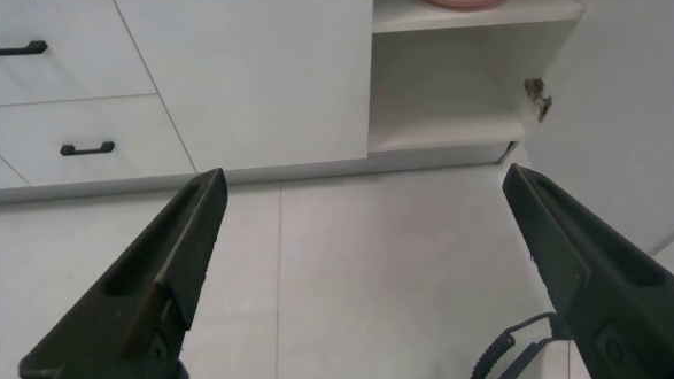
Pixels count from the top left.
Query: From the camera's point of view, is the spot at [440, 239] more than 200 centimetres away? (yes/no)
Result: No
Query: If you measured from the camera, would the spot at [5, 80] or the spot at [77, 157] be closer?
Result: The spot at [5, 80]
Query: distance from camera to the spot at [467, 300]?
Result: 75.9 centimetres
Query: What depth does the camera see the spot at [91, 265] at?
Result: 83.2 centimetres
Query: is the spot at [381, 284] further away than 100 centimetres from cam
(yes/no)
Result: No
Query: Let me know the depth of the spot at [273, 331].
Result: 73.1 centimetres
